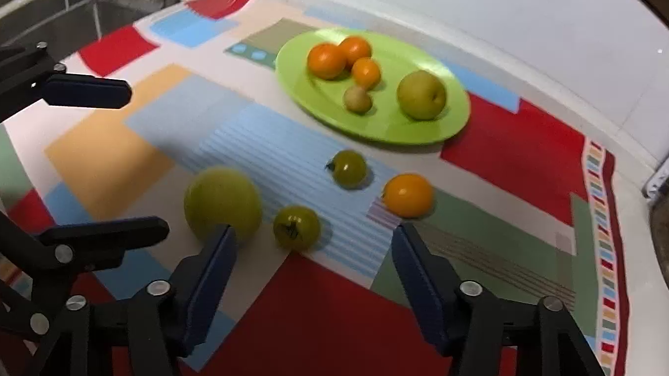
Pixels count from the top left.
Query: From the camera's view, which of right or left makes the statement 'the green apple located at <421, 92> lies to the ___ of the big green fruit located at <220, 196>' true?
1) right
2) left
Result: 1
Query: Is the green apple located at <421, 92> the wrong answer to 'which is more to the left in this image, the green apple located at <421, 92> or the big green fruit located at <220, 196>?'
1) yes
2) no
Result: 1
Query: Ranking the objects by how close they appear to the image's bottom edge, closest first, does the big green fruit located at <220, 196> rank above the green apple located at <421, 92>?
1) no
2) yes
Result: 2
